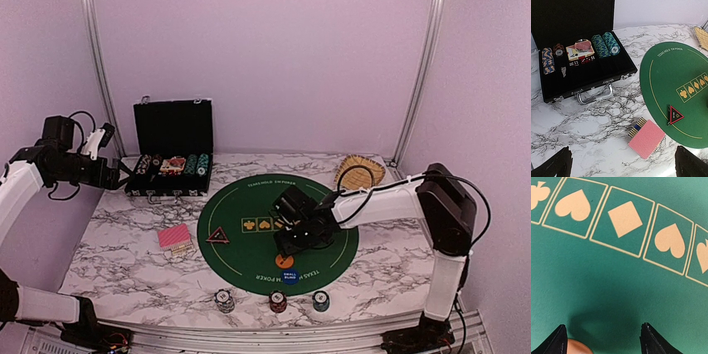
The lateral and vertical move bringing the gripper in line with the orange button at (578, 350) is 0.023 m to the left and 0.022 m down.
